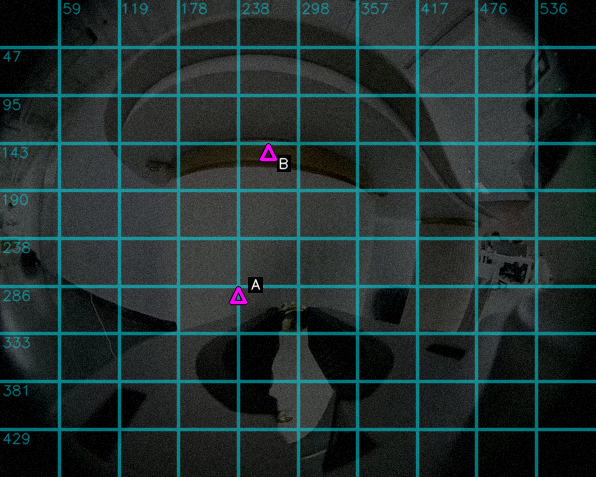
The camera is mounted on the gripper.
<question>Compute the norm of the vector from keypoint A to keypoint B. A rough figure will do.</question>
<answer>124 millimetres</answer>
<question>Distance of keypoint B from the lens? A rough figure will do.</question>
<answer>106 millimetres</answer>
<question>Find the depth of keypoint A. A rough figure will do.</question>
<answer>110 millimetres</answer>
